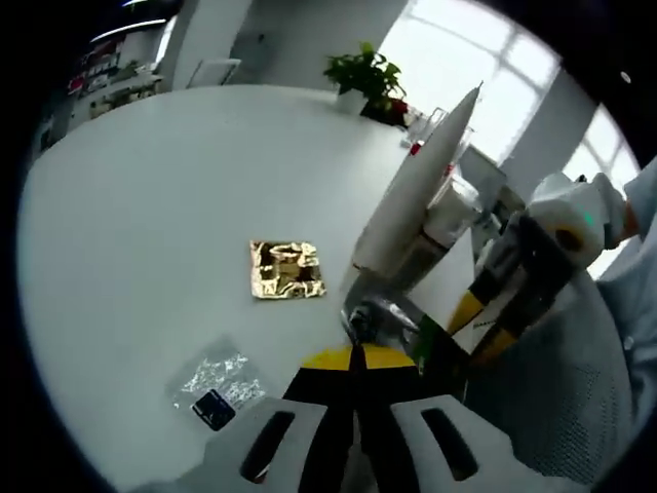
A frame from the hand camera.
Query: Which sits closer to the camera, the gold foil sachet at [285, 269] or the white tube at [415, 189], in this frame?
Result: the white tube
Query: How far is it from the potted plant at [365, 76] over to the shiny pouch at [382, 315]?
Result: 96.8cm
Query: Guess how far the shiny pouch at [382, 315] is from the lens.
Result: 14.1cm
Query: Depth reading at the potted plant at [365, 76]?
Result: 69.9cm
